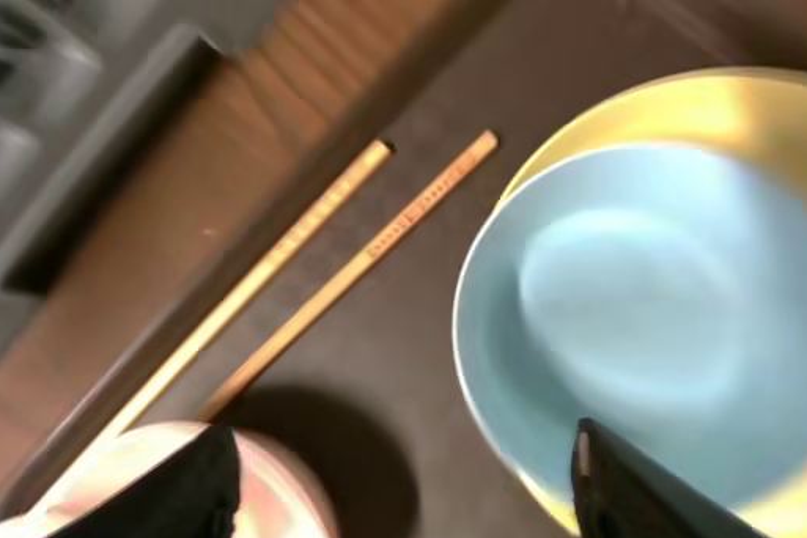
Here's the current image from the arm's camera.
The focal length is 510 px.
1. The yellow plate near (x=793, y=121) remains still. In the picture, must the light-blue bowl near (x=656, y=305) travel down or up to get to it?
up
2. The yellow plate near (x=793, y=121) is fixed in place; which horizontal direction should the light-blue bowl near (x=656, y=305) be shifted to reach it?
right
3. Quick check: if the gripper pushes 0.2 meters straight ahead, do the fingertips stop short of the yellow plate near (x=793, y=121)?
nope
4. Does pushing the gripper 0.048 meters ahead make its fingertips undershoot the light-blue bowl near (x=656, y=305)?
yep
